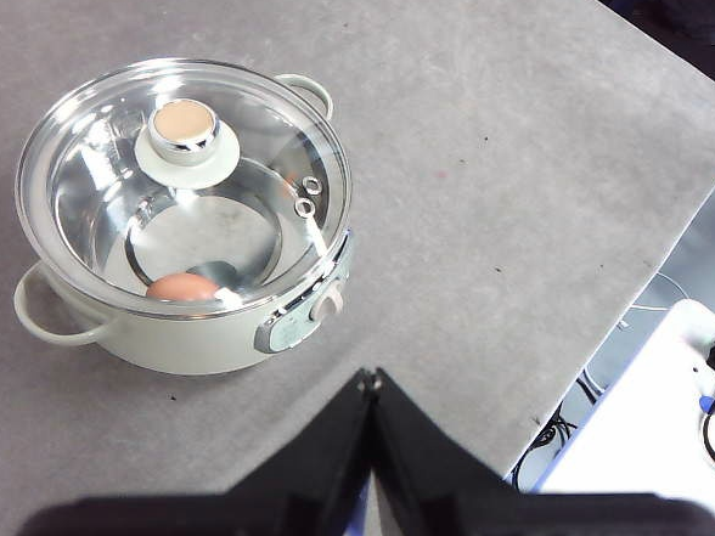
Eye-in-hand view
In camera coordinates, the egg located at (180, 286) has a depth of 43 centimetres.
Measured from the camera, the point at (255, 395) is 49 centimetres away.
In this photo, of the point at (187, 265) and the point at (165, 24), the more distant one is the point at (165, 24).
